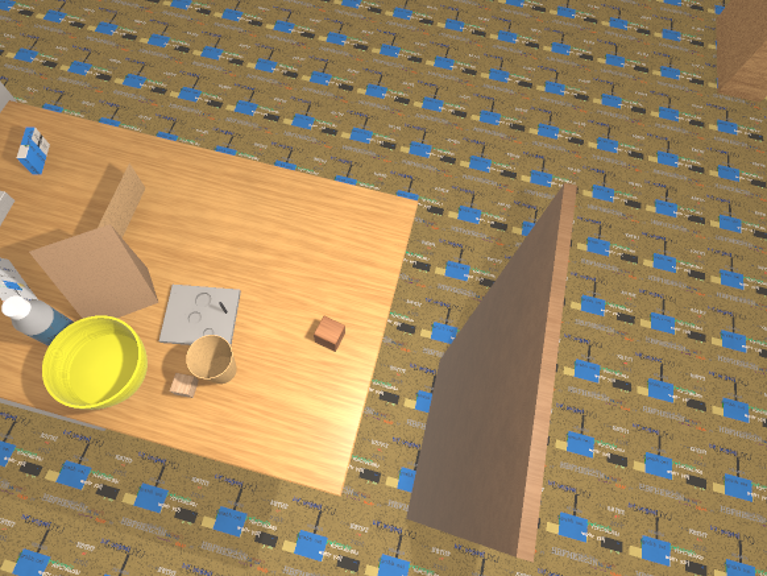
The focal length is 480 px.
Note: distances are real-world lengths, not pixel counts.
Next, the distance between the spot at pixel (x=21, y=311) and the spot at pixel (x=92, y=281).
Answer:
Around 103 millimeters.
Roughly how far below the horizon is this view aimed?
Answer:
Around 66°.
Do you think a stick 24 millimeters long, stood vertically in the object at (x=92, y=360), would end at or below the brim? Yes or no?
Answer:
Yes.
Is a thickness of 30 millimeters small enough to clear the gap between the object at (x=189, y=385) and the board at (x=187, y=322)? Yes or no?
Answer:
Yes.
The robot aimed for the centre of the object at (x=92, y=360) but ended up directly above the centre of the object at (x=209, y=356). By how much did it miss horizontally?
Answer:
Around 175 millimeters.
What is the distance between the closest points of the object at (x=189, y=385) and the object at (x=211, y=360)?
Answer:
Around 12 millimeters.
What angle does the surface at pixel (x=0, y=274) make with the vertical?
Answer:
Around 21°.
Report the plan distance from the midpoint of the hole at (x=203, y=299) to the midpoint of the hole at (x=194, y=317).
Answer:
Around 33 millimeters.
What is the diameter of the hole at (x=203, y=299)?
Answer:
Around 26 millimeters.
